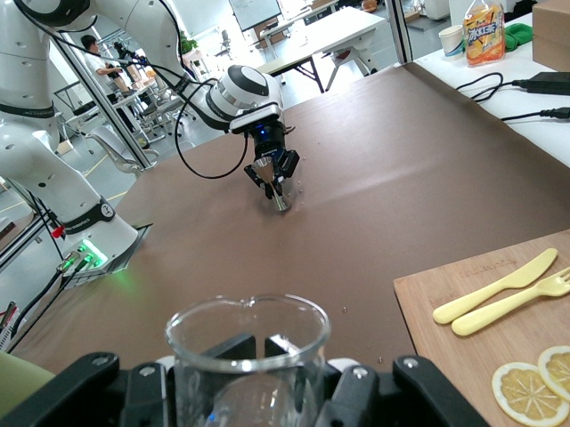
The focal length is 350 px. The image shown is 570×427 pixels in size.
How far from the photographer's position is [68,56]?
4.195ft

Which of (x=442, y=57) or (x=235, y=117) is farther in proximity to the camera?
(x=442, y=57)

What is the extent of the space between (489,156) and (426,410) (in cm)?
67.5

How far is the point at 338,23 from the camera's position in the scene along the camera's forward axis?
9.059ft

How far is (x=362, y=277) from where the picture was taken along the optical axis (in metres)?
0.534

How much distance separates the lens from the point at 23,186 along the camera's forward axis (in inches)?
29.89

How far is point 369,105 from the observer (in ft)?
3.559

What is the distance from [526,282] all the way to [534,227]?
12.2cm

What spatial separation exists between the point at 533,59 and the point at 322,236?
774 millimetres

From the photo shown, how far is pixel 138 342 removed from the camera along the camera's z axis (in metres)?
0.620

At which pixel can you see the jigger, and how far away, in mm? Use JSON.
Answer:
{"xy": [268, 178], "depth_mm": 738}

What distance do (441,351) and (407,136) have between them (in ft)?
1.901

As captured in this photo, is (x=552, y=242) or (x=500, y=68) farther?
(x=500, y=68)

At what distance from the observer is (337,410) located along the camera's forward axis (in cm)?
9.3

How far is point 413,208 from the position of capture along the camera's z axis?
614 millimetres

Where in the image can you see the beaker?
(248,357)

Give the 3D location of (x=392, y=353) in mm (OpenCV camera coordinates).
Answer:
(128, 169, 418)

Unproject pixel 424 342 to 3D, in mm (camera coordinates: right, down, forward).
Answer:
(158, 146, 394)

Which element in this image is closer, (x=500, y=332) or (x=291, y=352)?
(x=291, y=352)
